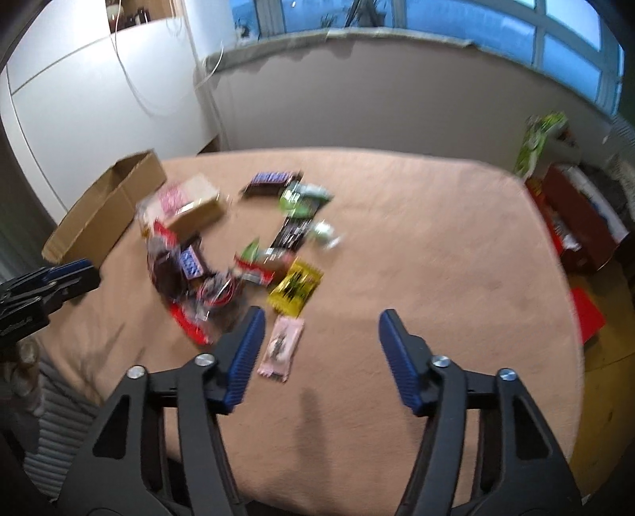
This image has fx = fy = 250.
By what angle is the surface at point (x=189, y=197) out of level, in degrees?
9°
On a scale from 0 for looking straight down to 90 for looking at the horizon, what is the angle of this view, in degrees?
38°
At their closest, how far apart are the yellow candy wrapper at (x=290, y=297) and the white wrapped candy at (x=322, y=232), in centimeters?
3 cm
